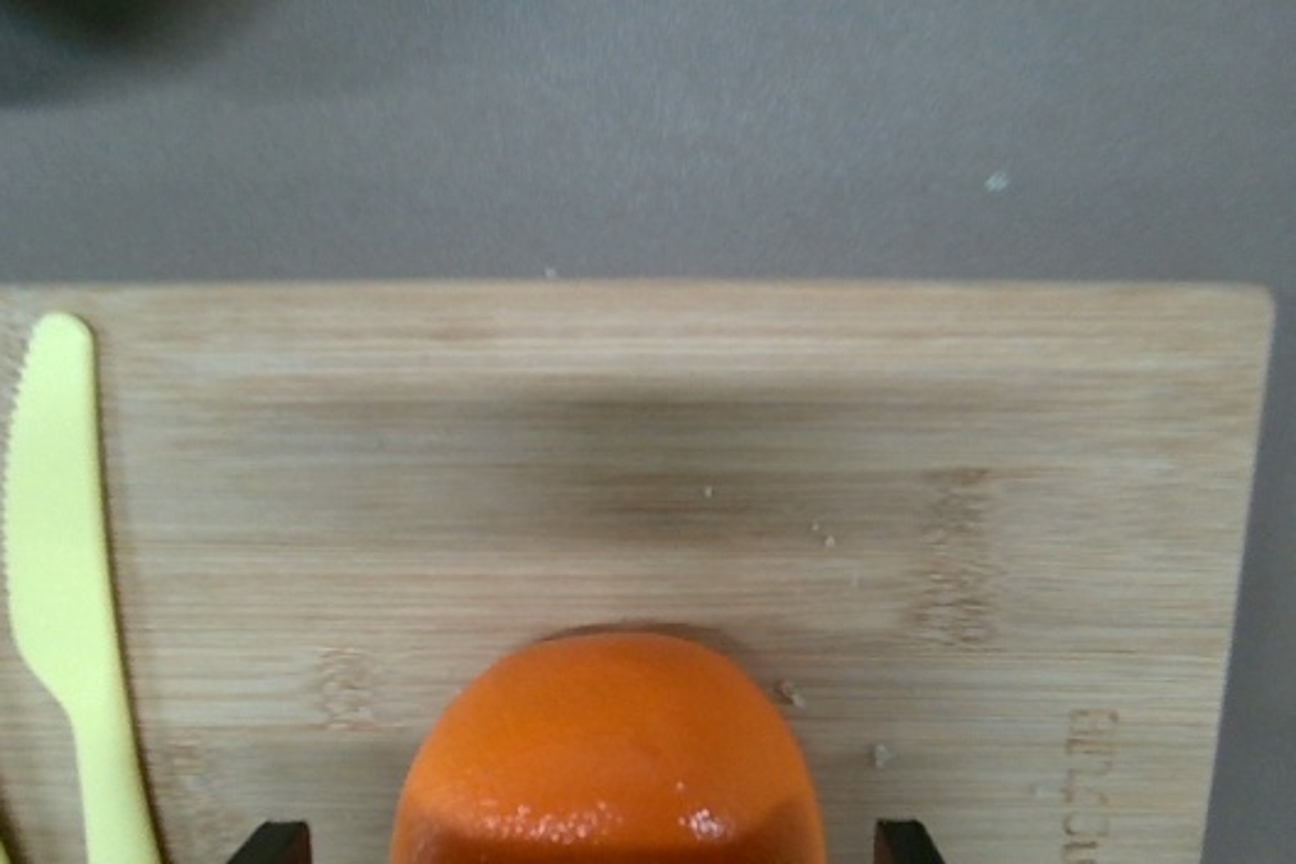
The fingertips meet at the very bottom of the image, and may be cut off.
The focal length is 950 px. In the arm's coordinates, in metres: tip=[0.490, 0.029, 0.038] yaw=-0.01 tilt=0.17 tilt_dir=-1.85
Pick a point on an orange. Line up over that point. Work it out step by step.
Orange: pixel (607, 838)
Going straight down, the gripper lands at: (596, 841)
Error right in the image ≈ 0.004 m
Error up in the image ≈ 0.013 m
Image right, in the arm's axes = (cos(yaw), sin(yaw)) = (cos(-0.01), sin(-0.01)) = (1.000, -0.010)
Image up, in the arm's axes = (-sin(yaw), cos(yaw)) = (0.010, 1.000)
Move = error right × image right + error up × image up = 0.004 × (1.000, -0.010) + 0.013 × (0.010, 1.000) = (0.004, 0.013) m
New position = tip + move = (0.490, 0.029) + (0.004, 0.013) = (0.494, 0.042) m
Length of the move = √(0.004² + 0.013²) = 0.014 m
Lined up before the move (within 0.02 m)? 0.014 < 0.02, so yes
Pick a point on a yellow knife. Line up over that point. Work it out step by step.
Yellow knife: pixel (74, 619)
Going straight down, the gripper lands at: (596, 841)
Error right in the image ≈ -0.107 m
Error up in the image ≈ 0.029 m
Image right, in the arm's axes = (cos(yaw), sin(yaw)) = (cos(-0.01), sin(-0.01)) = (1.000, -0.010)
Image up, in the arm's axes = (-sin(yaw), cos(yaw)) = (0.010, 1.000)
Move = error right × image right + error up × image up = -0.107 × (1.000, -0.010) + 0.029 × (0.010, 1.000) = (-0.107, 0.030) m
New position = tip + move = (0.490, 0.029) + (-0.107, 0.030) = (0.383, 0.059) m
Length of the move = √((-0.107)² + 0.030²) = 0.111 m
Lined up before the move (within 0.02 m)? 0.111 ≥ 0.02, so no
